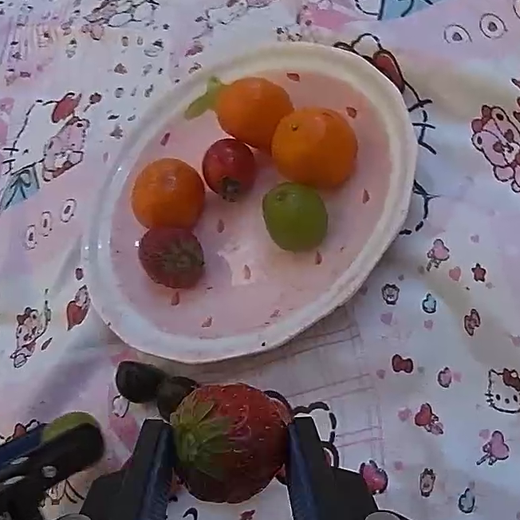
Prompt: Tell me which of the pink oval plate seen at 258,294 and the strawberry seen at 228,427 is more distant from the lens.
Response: pink oval plate

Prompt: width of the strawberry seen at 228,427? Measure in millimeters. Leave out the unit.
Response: 26

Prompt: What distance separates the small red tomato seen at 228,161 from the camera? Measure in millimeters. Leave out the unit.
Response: 259

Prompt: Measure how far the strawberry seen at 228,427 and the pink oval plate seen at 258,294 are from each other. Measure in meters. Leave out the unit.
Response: 0.144

